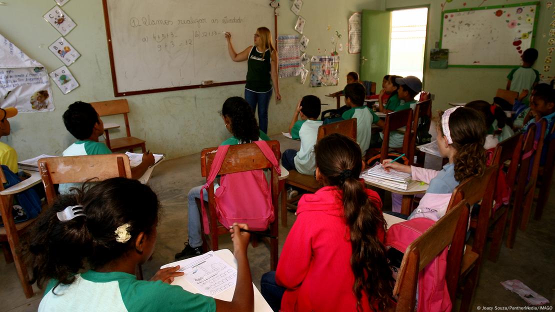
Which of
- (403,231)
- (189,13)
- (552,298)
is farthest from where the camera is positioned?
(189,13)

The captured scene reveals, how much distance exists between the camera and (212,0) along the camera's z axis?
4.48 metres

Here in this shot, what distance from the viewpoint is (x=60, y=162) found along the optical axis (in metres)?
1.68

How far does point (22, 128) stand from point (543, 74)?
671 cm

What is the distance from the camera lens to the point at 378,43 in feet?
21.5

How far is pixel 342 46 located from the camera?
6383 millimetres

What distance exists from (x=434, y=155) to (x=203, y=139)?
10.2ft

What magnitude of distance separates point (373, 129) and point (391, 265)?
7.76ft

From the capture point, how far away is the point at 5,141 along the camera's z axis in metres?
3.42

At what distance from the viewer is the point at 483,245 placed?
64.5 inches

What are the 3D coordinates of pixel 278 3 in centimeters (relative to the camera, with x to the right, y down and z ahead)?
(2, -222, 522)

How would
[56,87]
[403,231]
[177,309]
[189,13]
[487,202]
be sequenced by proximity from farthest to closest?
[189,13], [56,87], [487,202], [403,231], [177,309]

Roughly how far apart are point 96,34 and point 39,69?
0.66 m

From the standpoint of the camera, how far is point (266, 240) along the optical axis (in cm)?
260

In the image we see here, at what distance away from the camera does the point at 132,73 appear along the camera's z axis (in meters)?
4.05

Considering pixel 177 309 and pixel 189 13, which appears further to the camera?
pixel 189 13

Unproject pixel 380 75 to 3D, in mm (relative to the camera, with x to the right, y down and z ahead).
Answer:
(1958, -1530, 6809)

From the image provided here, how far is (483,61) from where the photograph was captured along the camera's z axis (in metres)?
5.79

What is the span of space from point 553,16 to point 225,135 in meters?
4.94

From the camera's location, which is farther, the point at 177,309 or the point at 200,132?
the point at 200,132

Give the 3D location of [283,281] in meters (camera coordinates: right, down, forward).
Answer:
(0.02, 0.42, 1.19)

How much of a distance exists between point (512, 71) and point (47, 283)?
586cm

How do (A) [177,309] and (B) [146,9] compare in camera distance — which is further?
(B) [146,9]
